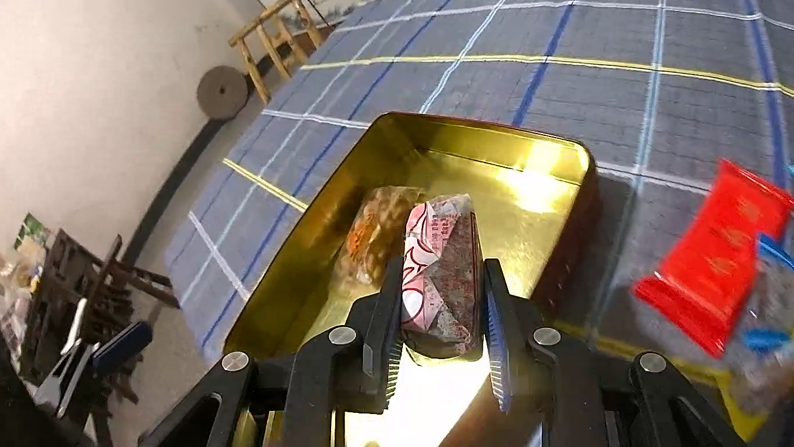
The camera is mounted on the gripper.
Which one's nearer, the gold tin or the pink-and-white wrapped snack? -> The pink-and-white wrapped snack
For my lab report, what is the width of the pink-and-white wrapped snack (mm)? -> Approx. 23 millimeters
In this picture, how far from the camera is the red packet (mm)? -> Approx. 143 millimeters
